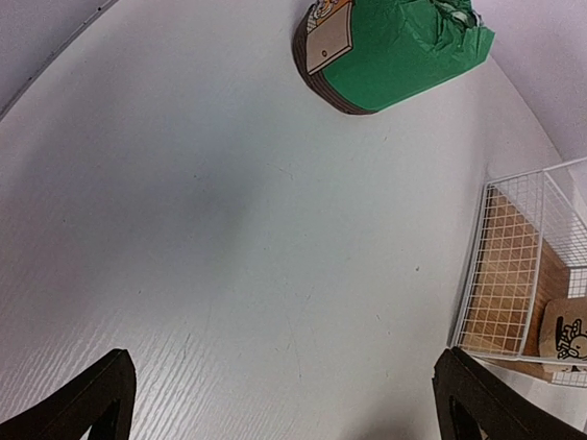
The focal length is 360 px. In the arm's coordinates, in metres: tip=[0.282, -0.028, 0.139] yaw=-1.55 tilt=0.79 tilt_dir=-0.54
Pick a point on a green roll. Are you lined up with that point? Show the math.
Green roll: pixel (394, 30)
Going straight down, the gripper lands at: (183, 312)
Offset right in the picture ≈ 0.093 m
Offset up in the picture ≈ 0.171 m
Picture right, in the arm's axes = (cos(yaw), sin(yaw)) = (cos(-1.55), sin(-1.55)) = (0.021, -1.000)
Picture up, in the arm's axes = (-sin(yaw), cos(yaw)) = (1.000, 0.021)
Move = offset right × picture right + offset up × picture up = 0.093 × (0.021, -1.000) + 0.171 × (1.000, 0.021) = (0.173, -0.089) m
Goal = tip + move = (0.282, -0.028) + (0.173, -0.089) = (0.455, -0.117) m
Length of the move = √(0.173² + (-0.089)²) = 0.195 m
Lined up (within 0.02 m)? 0.195 ≥ 0.02, so no
